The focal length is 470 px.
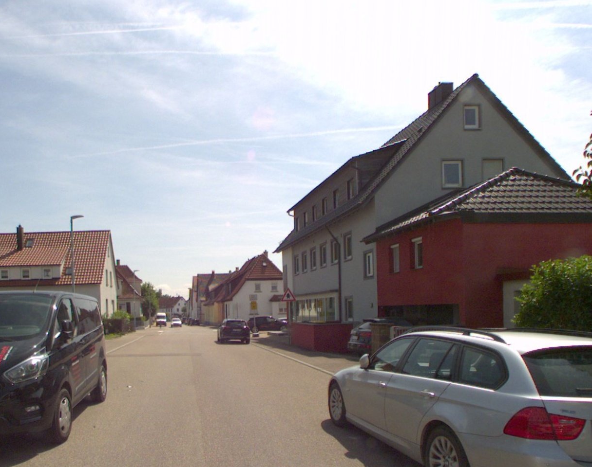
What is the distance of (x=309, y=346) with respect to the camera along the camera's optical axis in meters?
21.6

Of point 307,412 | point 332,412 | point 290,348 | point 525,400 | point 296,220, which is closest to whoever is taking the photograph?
point 525,400

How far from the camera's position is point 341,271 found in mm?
26416

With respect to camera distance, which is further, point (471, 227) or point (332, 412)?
point (471, 227)

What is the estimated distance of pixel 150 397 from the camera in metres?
8.41

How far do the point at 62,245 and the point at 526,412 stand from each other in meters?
42.8

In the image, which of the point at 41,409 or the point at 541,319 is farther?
the point at 541,319

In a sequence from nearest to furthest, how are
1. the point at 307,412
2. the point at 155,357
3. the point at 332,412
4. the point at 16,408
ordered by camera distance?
1. the point at 16,408
2. the point at 332,412
3. the point at 307,412
4. the point at 155,357

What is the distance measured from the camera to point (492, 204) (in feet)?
59.7

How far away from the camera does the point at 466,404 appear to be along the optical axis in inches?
156

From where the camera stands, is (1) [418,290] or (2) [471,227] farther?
(1) [418,290]

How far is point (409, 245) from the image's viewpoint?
64.5ft

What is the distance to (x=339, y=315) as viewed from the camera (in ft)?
86.7

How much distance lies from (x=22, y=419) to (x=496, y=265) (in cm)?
1526

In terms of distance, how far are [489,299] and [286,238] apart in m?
22.9

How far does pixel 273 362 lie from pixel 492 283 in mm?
7360

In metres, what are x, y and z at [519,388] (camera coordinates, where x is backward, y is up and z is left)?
(-3.62, -1.11, -1.54)

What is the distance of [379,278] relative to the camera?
868 inches

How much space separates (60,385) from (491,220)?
48.2 feet

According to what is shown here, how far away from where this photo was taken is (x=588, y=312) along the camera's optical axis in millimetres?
7946

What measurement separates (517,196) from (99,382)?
16016 mm

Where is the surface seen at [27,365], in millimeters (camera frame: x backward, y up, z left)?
(-4775, -1450, 3064)

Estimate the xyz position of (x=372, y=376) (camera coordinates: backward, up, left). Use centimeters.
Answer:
(-556, -164, -85)
